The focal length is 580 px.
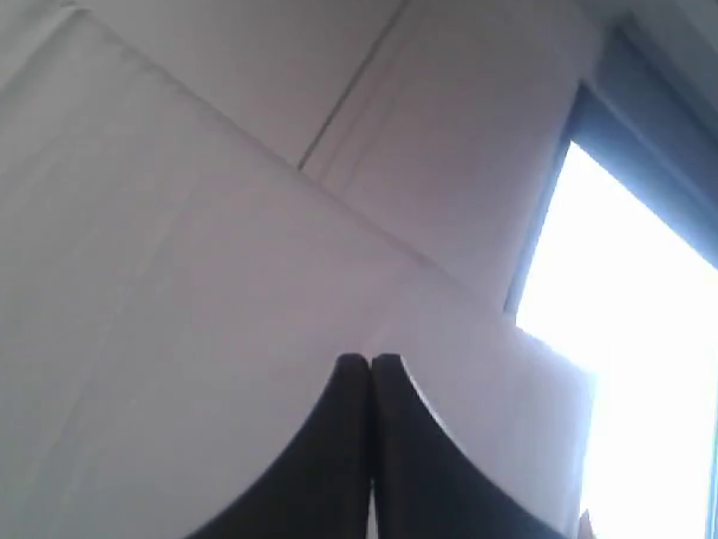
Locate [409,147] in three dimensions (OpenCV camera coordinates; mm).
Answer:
(71, -174, 817)

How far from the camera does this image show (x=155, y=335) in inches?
22.42

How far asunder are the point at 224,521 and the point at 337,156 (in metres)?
0.703

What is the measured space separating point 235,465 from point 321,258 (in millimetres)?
238

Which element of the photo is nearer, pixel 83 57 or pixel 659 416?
pixel 83 57

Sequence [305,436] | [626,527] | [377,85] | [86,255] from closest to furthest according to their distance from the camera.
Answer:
[305,436]
[86,255]
[377,85]
[626,527]

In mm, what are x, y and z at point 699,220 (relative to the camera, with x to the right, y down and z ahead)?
(785, -114, 1347)

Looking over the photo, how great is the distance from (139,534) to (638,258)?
1150mm

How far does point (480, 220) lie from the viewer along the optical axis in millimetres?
885

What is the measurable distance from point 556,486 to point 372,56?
659 mm

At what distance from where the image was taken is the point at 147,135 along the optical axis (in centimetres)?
57.8

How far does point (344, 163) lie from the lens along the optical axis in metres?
0.751

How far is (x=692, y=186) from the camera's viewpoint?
126.1cm

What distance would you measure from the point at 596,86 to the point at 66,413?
102.2 cm

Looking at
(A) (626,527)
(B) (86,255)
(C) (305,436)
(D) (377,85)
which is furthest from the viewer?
(A) (626,527)

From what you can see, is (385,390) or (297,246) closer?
(385,390)

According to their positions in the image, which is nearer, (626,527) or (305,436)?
(305,436)

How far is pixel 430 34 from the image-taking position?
2.815ft

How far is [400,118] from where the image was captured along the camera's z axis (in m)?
0.814

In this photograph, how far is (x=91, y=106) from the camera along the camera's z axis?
1.811 feet

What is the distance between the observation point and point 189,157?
599 millimetres

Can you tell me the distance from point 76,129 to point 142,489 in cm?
34.0

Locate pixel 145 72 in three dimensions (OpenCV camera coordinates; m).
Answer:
(-0.215, -0.199, 0.583)
